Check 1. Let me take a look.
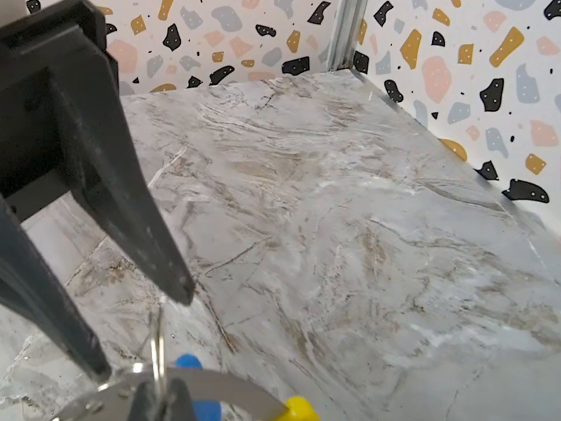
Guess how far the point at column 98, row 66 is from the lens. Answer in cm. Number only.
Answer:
13.9
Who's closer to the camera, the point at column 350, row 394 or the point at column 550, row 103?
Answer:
point at column 350, row 394
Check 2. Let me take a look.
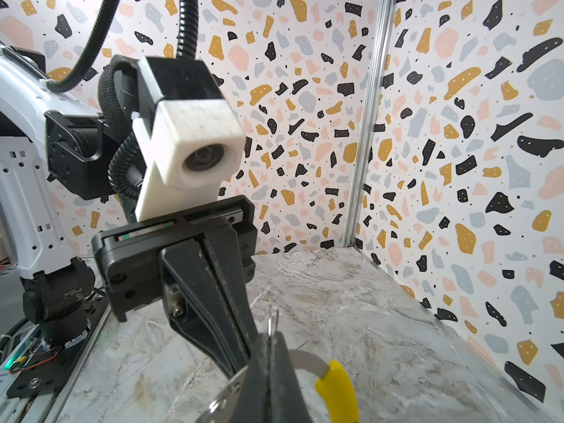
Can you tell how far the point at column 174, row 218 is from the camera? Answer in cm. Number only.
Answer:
14.8
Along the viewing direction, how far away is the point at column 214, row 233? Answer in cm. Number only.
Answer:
14.5
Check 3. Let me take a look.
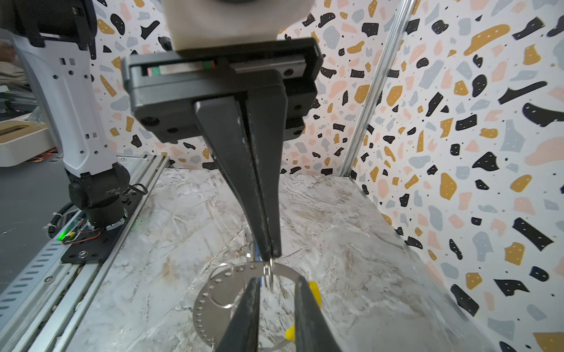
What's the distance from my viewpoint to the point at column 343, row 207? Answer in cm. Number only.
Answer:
66.3
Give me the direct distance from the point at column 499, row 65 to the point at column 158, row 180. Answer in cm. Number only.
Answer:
88.5
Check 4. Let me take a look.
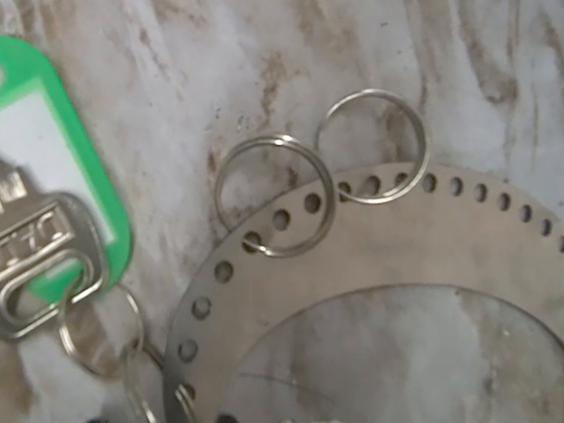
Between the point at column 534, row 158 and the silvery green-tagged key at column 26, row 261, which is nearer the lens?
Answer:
silvery green-tagged key at column 26, row 261
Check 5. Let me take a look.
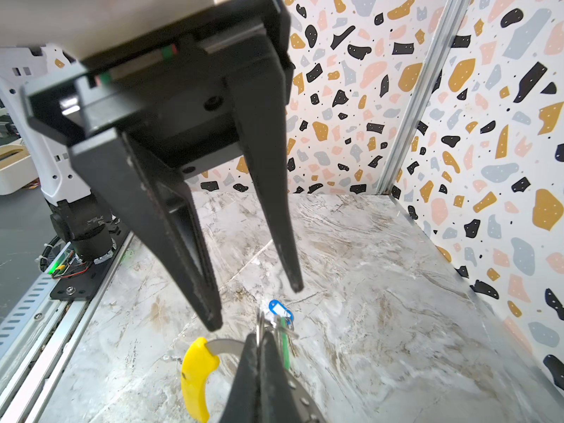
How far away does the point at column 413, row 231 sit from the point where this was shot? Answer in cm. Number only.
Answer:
66.0
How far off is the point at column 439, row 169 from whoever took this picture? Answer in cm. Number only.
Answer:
64.4
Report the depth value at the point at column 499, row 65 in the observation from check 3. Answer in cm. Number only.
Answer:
41.4
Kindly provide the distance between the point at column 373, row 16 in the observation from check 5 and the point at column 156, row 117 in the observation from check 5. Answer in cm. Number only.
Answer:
69.4
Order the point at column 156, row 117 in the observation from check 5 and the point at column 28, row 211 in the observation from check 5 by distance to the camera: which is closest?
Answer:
point at column 156, row 117 in the observation from check 5
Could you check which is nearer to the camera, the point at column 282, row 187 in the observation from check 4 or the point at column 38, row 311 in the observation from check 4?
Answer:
point at column 38, row 311 in the observation from check 4
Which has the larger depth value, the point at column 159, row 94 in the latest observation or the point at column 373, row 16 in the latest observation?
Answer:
point at column 373, row 16 in the latest observation
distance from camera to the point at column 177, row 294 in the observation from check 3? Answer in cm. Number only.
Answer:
36.0
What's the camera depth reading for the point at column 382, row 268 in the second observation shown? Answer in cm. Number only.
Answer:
77.9
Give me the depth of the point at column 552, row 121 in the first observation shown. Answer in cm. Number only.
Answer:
59.8
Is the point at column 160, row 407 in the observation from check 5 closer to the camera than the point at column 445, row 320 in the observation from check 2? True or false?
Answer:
true
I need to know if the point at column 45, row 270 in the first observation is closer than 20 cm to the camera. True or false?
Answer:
true
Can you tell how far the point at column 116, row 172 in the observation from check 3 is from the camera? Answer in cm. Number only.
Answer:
39.5
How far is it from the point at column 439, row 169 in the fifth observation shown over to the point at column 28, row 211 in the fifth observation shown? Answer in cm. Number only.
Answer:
103.1
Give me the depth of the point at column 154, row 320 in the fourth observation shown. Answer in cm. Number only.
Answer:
10.5
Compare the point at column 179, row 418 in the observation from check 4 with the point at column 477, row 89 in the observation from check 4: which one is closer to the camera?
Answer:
point at column 179, row 418 in the observation from check 4
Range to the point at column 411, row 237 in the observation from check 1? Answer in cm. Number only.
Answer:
55.5
